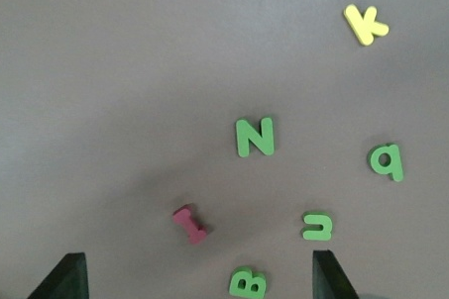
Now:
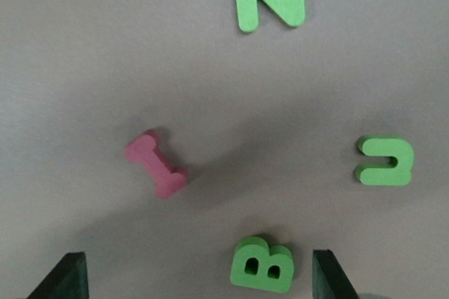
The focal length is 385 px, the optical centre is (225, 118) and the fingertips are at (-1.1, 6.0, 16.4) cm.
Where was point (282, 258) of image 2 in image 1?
[260, 280]
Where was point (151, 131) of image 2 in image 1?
[187, 205]
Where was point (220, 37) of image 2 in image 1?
[228, 158]
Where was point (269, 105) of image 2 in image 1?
[253, 194]
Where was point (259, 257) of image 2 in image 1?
[246, 279]
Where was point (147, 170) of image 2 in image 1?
[183, 228]
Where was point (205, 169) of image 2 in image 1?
[217, 227]
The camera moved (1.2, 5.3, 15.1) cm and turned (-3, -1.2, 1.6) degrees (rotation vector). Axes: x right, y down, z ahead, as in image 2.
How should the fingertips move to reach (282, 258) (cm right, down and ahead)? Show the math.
Same point in image 1: (260, 280)
Lens distortion: small, but the parallax is too slight for a reliable depth
Estimated depth: about 19.2 cm
Right of the camera = (x - centre x) * depth / focal length = (282 - 225) * 19.2 / 385 = 2.8 cm
Down from the camera = (y - centre y) * depth / focal length = (258 - 118) * 19.2 / 385 = 7.0 cm
From the fingertips = (right, down, depth) - fingertips = (2.8, 7.0, 19.2) - (-1.1, 6.0, 16.4) = (3.9, 1.0, 2.8) cm
Would closing now pinch that exact spot? no
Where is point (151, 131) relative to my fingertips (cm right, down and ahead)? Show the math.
Same point in image 1: (187, 205)
Lens distortion: small
With the camera's turn undone = (187, 205) rotated by (3, 1.2, -1.6) degrees = (198, 185)
Disparity in y = 185 - 131 = 54 px
Pixels from centre = 185 - 118 = 67 px
Depth = (focal length * move down - pixels from centre * move ahead) / disparity = (385 * 5.3 - 67 * 15.1) / 54 = (2040.5 - 1011.7) / 54 = 1028.8 / 54 = 19.1 cm
Right of the camera = (x - centre x) * depth / focal length = (151 - 225) * 19.1 / 385 = -3.7 cm
Down from the camera = (y - centre y) * depth / focal length = (131 - 118) * 19.1 / 385 = 0.6 cm
From the fingertips = (right, down, depth) - fingertips = (-3.7, 0.6, 19.1) - (-1.1, 6.0, 16.4) = (-2.6, -5.4, 2.7) cm
Would closing now pinch that exact spot? no
